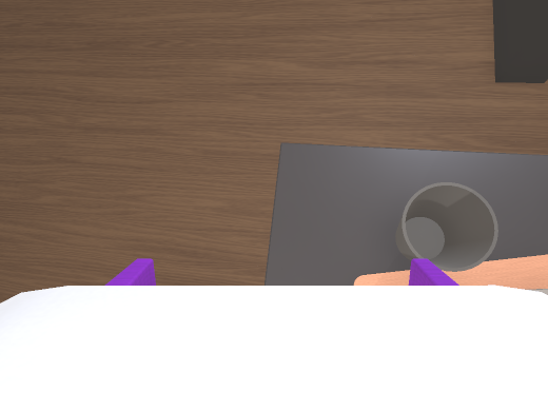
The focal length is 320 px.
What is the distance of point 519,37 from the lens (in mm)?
1134

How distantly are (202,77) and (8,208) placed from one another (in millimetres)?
1081

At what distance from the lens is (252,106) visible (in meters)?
1.449

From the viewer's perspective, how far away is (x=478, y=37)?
1.348 m

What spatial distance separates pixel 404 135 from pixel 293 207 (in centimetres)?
107.4

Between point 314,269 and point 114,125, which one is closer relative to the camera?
point 314,269

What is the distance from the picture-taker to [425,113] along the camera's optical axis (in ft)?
4.305

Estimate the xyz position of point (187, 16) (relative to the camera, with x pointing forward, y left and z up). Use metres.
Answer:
(1.623, 0.428, 0.936)

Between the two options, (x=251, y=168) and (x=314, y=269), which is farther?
(x=251, y=168)

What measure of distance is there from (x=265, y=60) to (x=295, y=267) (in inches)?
52.41

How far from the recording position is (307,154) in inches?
16.45

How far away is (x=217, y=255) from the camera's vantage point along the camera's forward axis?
1.322 metres

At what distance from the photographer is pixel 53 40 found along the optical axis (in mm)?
1727

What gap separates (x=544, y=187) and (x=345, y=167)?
0.226m

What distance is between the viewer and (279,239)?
1.308 feet

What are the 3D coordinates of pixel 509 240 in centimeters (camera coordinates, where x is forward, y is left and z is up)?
(35.5, -26.5, -4.0)
